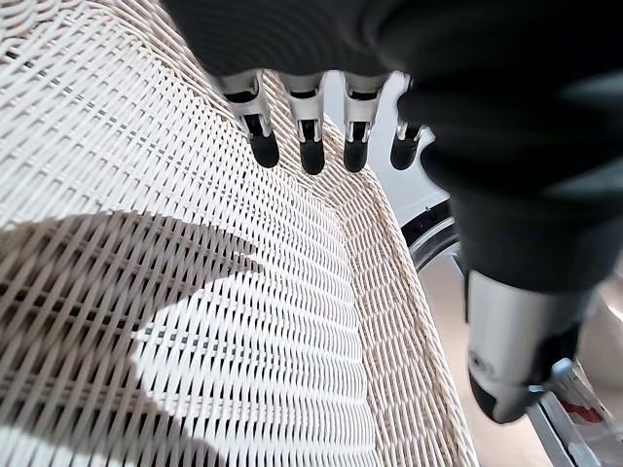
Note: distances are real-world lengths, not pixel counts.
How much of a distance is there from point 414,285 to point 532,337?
8.51 inches

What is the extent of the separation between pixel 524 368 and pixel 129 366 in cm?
13.1

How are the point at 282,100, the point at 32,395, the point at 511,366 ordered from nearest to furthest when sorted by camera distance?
the point at 511,366, the point at 32,395, the point at 282,100

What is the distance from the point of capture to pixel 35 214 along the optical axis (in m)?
0.116

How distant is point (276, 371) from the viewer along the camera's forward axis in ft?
0.576

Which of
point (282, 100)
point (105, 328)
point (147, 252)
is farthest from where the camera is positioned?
point (282, 100)

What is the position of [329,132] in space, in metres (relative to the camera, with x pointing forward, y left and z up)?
(0.294, -0.011, 0.114)

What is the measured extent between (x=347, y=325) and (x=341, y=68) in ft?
0.701

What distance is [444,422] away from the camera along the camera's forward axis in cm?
21.1

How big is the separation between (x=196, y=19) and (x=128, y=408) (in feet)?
0.411

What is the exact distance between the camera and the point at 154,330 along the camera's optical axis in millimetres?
132

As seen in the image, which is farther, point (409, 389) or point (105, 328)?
point (409, 389)

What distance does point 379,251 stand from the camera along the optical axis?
0.313 meters

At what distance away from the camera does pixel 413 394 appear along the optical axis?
0.227m

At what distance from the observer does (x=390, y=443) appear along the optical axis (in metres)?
0.215

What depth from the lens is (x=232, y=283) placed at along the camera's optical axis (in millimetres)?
179

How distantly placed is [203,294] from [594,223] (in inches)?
6.13

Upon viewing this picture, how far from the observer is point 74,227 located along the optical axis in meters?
0.125

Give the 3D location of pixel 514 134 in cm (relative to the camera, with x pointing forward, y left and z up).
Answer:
(4.7, -3.0, 1.8)

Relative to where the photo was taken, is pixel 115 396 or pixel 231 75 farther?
pixel 115 396

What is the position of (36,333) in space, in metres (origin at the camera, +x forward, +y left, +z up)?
(0.101, 0.094, -0.027)

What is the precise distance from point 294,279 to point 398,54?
7.38 inches
